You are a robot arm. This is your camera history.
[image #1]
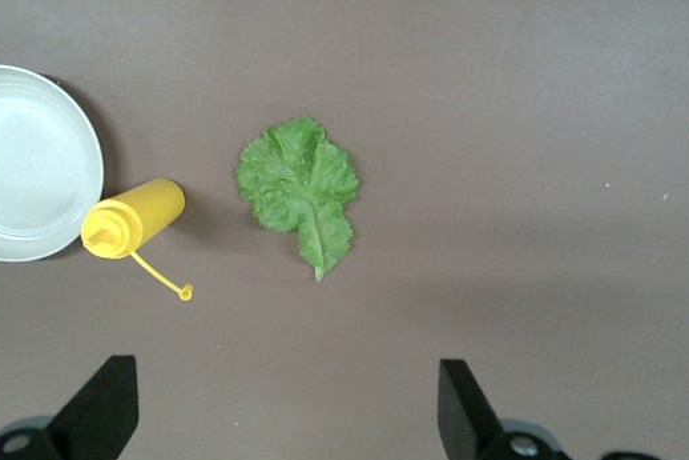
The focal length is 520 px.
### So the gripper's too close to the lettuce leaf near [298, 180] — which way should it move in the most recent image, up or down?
down

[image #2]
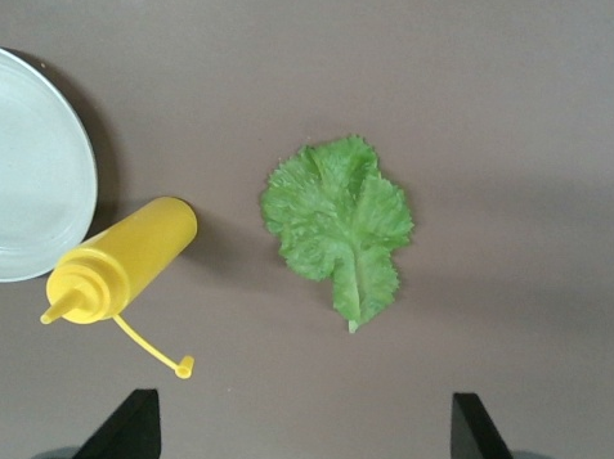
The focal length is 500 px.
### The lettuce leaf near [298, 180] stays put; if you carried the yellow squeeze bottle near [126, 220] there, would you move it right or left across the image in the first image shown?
right

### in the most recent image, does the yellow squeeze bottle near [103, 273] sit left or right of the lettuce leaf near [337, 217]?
left

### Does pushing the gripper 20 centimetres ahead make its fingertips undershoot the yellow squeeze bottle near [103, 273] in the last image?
no

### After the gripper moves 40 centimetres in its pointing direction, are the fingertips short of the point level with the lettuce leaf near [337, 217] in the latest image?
no

